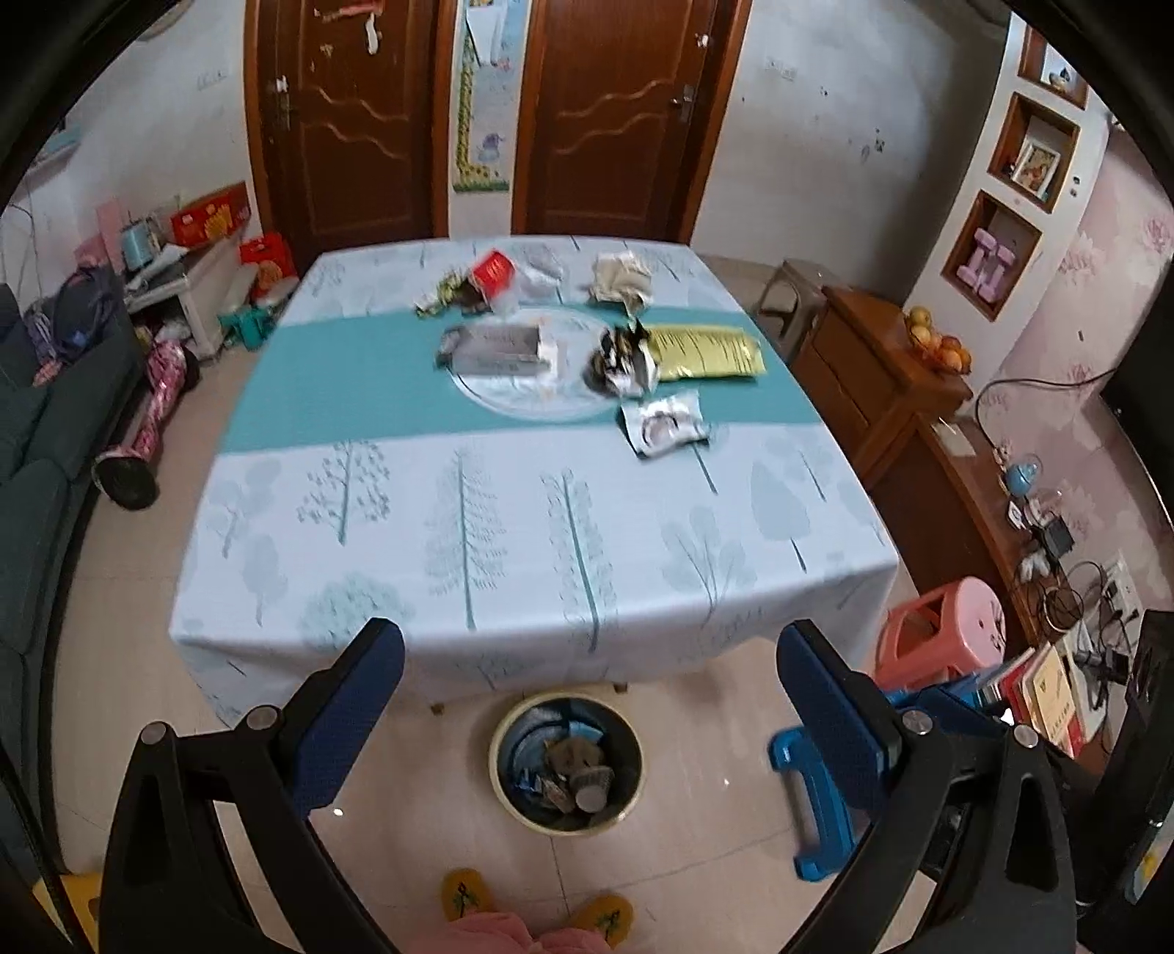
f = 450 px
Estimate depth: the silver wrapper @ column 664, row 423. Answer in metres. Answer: I'd say 0.412 m.
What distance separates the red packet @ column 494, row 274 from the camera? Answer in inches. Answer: Around 19.7 in.
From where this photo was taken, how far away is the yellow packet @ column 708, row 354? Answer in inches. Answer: Roughly 18.6 in from the viewpoint.
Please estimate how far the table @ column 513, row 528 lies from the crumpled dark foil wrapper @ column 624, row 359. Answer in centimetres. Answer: It comes to 19.6 cm.
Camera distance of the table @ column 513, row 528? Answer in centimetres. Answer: 34.1 cm, roughly.
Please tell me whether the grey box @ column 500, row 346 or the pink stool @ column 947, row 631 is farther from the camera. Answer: It would be the pink stool.
